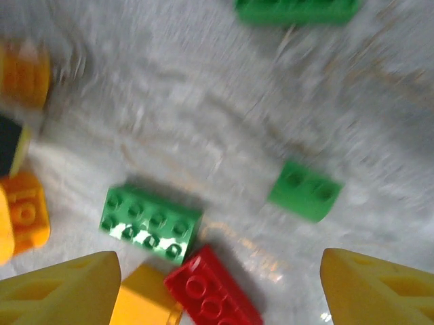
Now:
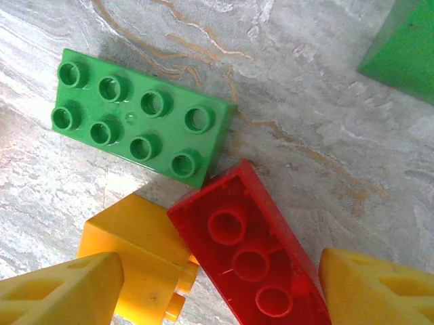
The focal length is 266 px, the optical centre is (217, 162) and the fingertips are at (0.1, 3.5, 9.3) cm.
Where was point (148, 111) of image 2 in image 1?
[153, 223]
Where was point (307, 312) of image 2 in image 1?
out of view
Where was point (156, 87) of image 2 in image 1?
[157, 210]
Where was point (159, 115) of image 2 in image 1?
[159, 225]
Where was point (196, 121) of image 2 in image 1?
[179, 229]
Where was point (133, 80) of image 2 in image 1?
[146, 206]
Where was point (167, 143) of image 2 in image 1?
[163, 240]
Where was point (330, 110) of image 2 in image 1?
[253, 218]
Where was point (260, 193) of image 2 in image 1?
[214, 266]
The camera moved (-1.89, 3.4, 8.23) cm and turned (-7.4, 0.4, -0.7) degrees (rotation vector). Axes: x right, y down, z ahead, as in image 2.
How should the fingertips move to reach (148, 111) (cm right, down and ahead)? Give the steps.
Match in image 1: (153, 223)
Lens distortion: small
With the camera's turn undone = (153, 223) rotated by (7.4, -0.4, 0.7) degrees = (152, 187)
Parallax in y = 187 - 111 = 76 px
Pixels from centre = 187 - 162 = 25 px
Depth = (focal length × move down - pixels from centre × move ahead) / parallax = (266 × 3.4 - 25 × 8.23) / 76 = (904.4 - 205.75) / 76 = 698.65 / 76 = 9.2 cm
Right of the camera = (x - centre x) × depth / focal length = (148 - 217) × 9.2 / 266 = -2.4 cm
Down from the camera = (y - centre y) × depth / focal length = (111 - 162) × 9.2 / 266 = -1.8 cm
From the fingertips = (right, down, depth) - fingertips = (-2.4, -1.8, 9.2) - (0.1, 3.5, 9.3) = (-2.5, -5.3, -0.1) cm
Is that point where the fingertips would close? no
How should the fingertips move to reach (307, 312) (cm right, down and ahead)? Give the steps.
Match in image 1: out of view, so can't triangulate
Depth by eye ≈ 10.0 cm
Right of the camera = (x - centre x) × depth / focal length = (307 - 217) × 10.0 / 266 = 3.4 cm
Down from the camera = (y - centre y) × depth / focal length = (312 - 162) × 10.0 / 266 = 5.6 cm
From the fingertips = (right, down, depth) - fingertips = (3.4, 5.6, 10.0) - (0.1, 3.5, 9.3) = (3.3, 2.1, 0.7) cm
Is that point where the fingertips would close? no
